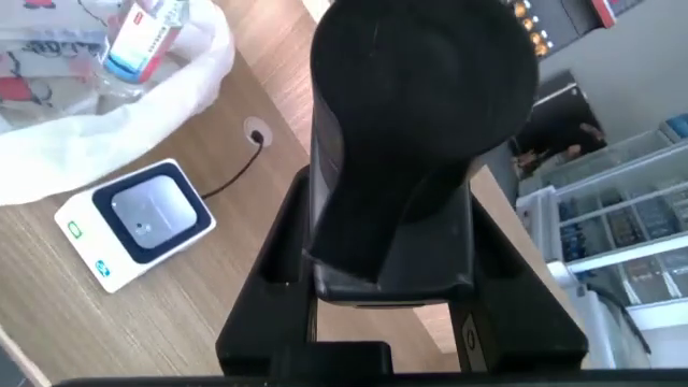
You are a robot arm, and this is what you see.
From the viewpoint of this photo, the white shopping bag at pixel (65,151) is 0.31 metres away.
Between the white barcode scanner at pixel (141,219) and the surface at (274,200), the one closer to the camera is the white barcode scanner at pixel (141,219).
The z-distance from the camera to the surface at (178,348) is 0.38 metres.
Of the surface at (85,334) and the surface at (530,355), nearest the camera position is the surface at (530,355).
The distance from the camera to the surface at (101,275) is 0.34 metres.
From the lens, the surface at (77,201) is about 0.32 metres away.
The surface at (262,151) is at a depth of 0.59 metres.
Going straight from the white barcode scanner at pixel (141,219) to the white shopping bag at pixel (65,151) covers 0.09 metres.
